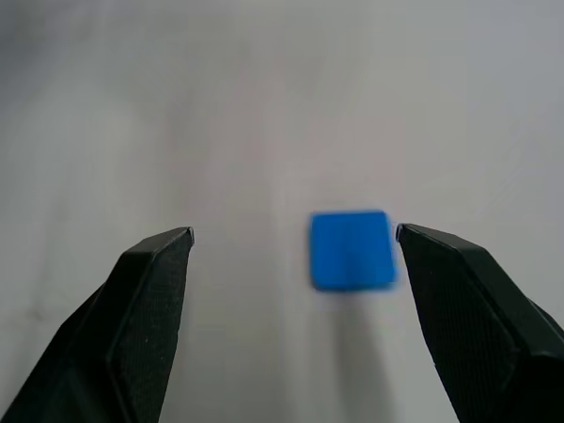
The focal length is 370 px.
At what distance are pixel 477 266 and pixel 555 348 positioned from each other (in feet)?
0.058

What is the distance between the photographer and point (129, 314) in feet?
0.202

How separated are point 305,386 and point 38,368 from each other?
0.323 feet

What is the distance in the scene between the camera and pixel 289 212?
0.169 m

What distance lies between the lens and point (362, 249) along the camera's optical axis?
0.149 metres

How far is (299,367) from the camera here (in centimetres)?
13.7

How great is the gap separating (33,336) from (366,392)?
0.136 metres

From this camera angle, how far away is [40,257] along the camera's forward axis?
173 millimetres

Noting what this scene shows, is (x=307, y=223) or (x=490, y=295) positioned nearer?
(x=490, y=295)

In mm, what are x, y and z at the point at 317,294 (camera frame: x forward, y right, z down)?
(149, 14, 33)

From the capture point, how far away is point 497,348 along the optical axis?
6.1cm

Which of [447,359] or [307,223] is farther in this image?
[307,223]

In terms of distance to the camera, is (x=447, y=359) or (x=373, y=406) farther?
(x=373, y=406)

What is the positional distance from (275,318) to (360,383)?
3.9 cm

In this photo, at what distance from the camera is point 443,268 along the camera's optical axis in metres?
0.078

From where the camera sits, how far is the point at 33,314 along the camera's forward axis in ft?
0.521

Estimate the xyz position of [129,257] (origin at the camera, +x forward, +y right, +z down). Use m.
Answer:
(0.073, -0.030, 0.009)

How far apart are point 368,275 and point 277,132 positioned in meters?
0.091

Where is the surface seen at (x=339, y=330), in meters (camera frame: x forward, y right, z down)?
(0.141, 0.022, 0.045)

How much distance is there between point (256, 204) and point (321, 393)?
3.31 inches

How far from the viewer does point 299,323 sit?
0.145m
